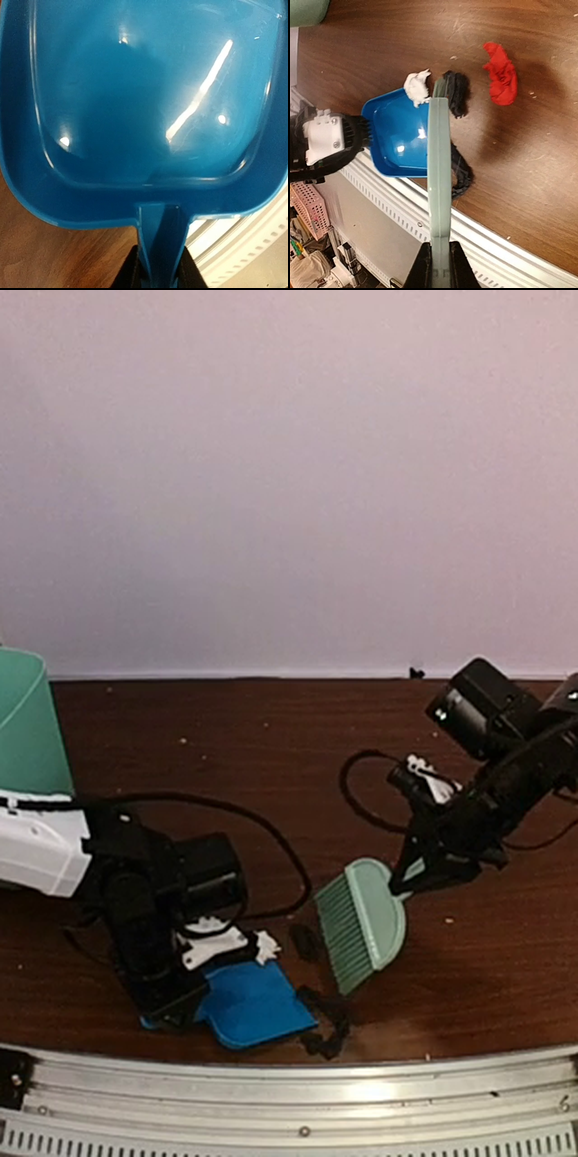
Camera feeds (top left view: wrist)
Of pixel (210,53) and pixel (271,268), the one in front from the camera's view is pixel (210,53).
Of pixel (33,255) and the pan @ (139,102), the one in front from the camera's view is the pan @ (139,102).
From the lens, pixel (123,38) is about 7.2 cm away.
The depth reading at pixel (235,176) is 9.1 cm.
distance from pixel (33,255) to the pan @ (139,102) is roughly 13.4 cm
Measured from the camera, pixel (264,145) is 8.5 cm away.
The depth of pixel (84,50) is 7.1 cm.
